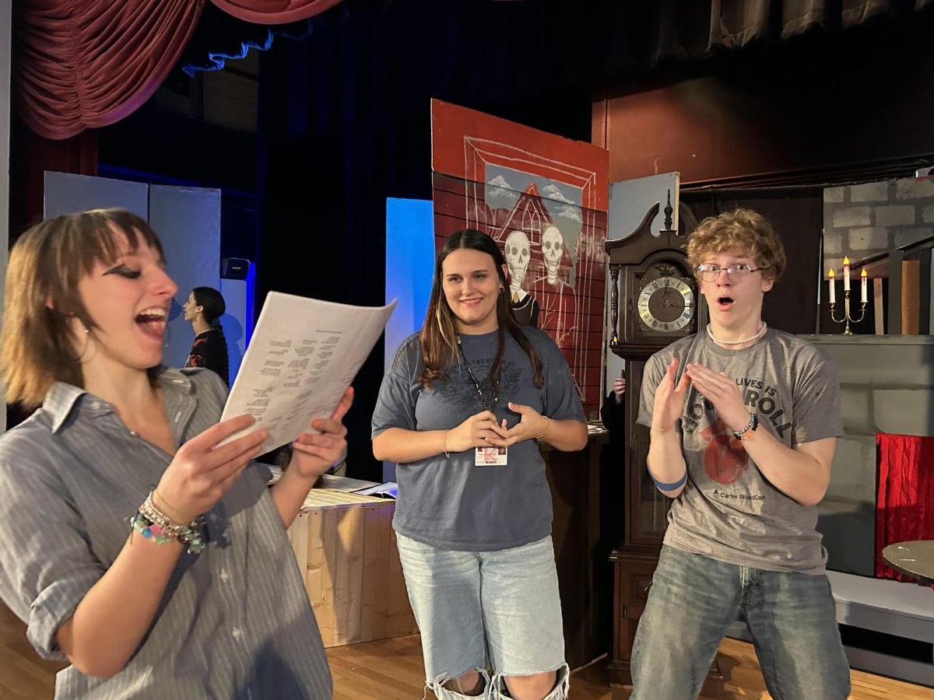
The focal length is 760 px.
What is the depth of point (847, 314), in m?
3.992
